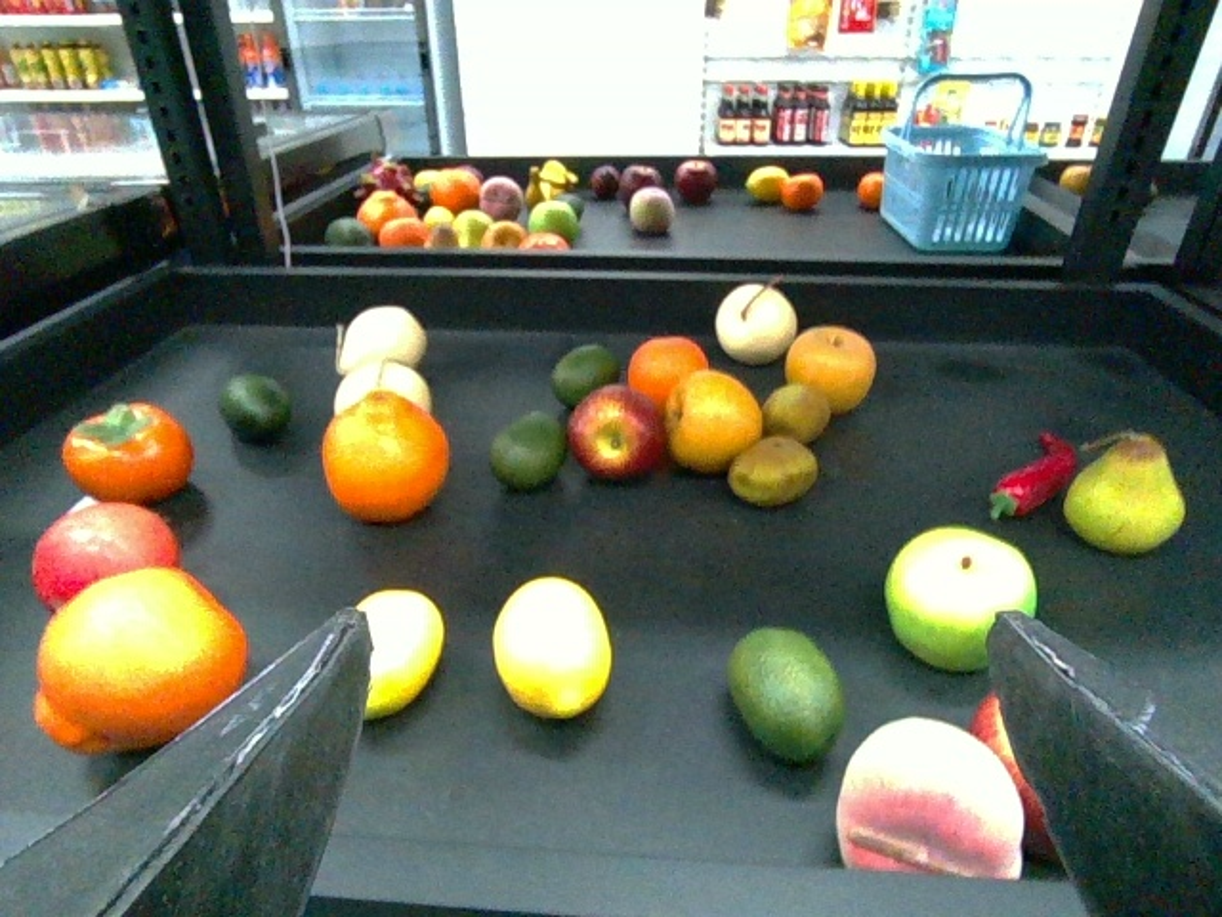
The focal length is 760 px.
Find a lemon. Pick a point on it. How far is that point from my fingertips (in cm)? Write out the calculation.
Where the fingertips would meet: pixel (670, 638), depth ≈ 10.0 cm
Lemon: pixel (552, 646), depth ≈ 42.7 cm
Ahead = object depth − fingertip depth = 42.7 − 10.0 = 32.7 cm
Right of the fingertips ≈ -4.0 cm
Down from the fingertips ≈ 7.8 cm
Straight-line distance = √(ahead² + right² + down²) = √(32.7² + (-4.0)² + 7.8²) = 33.9 cm
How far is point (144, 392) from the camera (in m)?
0.84
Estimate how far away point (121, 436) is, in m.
0.62
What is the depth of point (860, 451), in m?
0.72
